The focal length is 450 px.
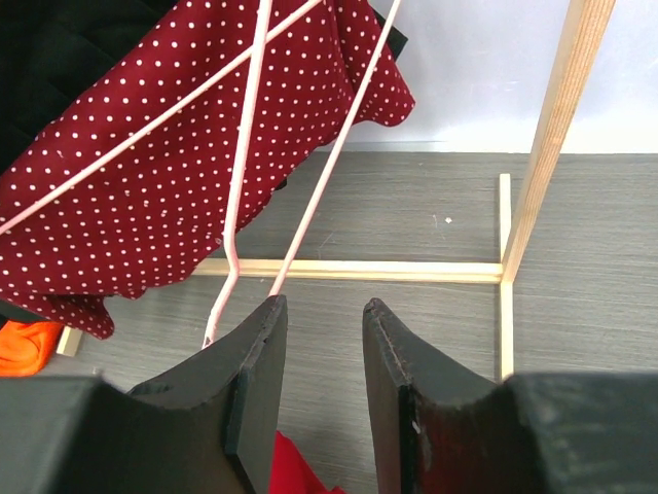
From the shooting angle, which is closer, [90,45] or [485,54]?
[90,45]

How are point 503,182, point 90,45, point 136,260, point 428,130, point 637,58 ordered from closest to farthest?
point 90,45, point 136,260, point 637,58, point 503,182, point 428,130

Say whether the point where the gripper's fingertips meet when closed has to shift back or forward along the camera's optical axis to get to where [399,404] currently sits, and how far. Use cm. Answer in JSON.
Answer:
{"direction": "back", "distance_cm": 8.2}

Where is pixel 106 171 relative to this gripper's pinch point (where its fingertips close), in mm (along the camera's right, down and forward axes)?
(-161, -75, 177)

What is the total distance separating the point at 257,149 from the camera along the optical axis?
1.251 feet

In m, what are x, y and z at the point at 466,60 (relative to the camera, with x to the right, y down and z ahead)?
(0.158, -0.214, 0.511)

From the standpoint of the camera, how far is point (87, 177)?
1.056 ft

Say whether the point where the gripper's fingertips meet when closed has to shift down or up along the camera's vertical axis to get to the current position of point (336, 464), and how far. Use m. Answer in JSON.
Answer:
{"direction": "down", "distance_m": 0.227}

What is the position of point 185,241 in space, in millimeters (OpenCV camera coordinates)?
(-127, -5, 396)

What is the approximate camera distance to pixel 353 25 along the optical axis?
0.37 metres

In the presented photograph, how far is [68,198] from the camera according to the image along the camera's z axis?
324mm

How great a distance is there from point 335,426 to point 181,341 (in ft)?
0.80

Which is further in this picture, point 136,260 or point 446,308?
point 446,308

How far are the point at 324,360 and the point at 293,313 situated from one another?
0.249 ft

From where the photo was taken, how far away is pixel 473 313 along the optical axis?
52.7 cm

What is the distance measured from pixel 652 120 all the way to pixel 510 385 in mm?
656

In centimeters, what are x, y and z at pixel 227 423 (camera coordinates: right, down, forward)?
(-1.5, 2.6, 6.4)

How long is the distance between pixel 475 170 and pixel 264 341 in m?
0.56

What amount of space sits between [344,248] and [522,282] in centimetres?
22.7

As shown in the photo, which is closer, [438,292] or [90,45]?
[90,45]

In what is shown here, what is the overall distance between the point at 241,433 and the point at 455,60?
1.740 ft

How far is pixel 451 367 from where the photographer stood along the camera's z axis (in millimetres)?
85

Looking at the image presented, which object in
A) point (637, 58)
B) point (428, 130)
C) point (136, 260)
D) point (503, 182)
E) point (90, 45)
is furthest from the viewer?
point (428, 130)

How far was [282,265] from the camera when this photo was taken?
608mm

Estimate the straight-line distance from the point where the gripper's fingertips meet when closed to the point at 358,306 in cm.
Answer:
42.3

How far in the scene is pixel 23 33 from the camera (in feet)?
0.93

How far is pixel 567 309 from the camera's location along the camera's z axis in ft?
1.65
